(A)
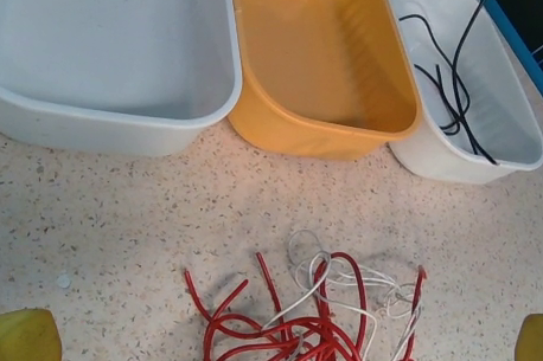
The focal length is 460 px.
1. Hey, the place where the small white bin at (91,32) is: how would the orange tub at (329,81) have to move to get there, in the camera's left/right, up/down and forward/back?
Left 187mm; up 18mm; back 97mm
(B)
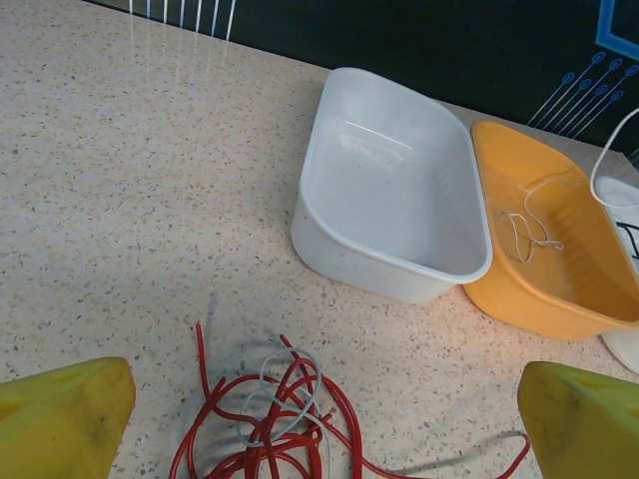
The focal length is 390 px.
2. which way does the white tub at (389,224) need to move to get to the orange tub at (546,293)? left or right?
Right
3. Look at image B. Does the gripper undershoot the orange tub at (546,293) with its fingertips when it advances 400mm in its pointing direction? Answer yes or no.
No
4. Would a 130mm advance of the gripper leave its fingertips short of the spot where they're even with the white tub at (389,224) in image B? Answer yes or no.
Yes
